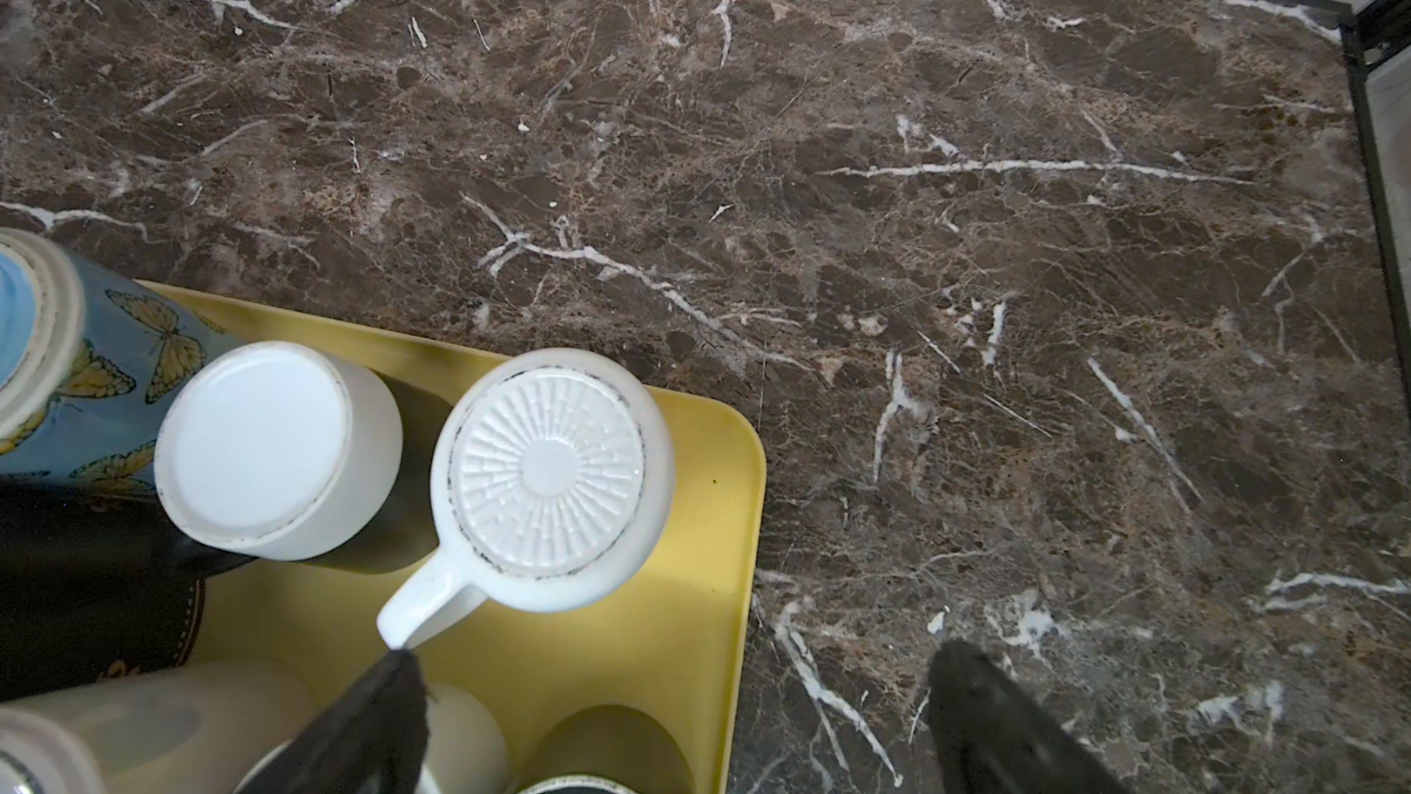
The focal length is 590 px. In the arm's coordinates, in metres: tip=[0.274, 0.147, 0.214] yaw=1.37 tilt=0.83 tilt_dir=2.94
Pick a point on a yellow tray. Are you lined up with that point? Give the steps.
Yellow tray: pixel (648, 651)
Spot straight below the gripper: (671, 614)
Offset right in the image ~ -0.011 m
Offset up in the image ~ -0.015 m
Image right, in the arm's axes = (cos(yaw), sin(yaw)) = (cos(1.37), sin(1.37)) = (0.199, 0.980)
Image up, in the arm's axes = (-sin(yaw), cos(yaw)) = (-0.980, 0.199)
Move = offset right * image right + offset up * image up = -0.011 * (0.199, 0.980) + (-0.015) * (-0.980, 0.199) = (0.013, -0.014) m
New position = tip + move = (0.274, 0.147) + (0.013, -0.014) = (0.287, 0.133) m
Distance to move = sqrt(0.013**2 + (-0.014)**2) = 0.019 m
Lined up (within 0.02 m)? 0.019 < 0.02, so yes
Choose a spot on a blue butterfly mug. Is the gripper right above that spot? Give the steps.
Blue butterfly mug: pixel (21, 364)
Spot straight below the gripper: (671, 614)
Offset right in the image ~ -0.219 m
Offset up in the image ~ 0.078 m
Image right, in the arm's axes = (cos(yaw), sin(yaw)) = (cos(1.37), sin(1.37)) = (0.199, 0.980)
Image up, in the arm's axes = (-sin(yaw), cos(yaw)) = (-0.980, 0.199)
Move = offset right * image right + offset up * image up = -0.219 * (0.199, 0.980) + 0.078 * (-0.980, 0.199) = (-0.120, -0.199) m
New position = tip + move = (0.274, 0.147) + (-0.120, -0.199) = (0.154, -0.052) m
Distance to move = sqrt((-0.120)**2 + (-0.199)**2) = 0.232 m
Lined up (within 0.02 m)? 0.232 >= 0.02, so no
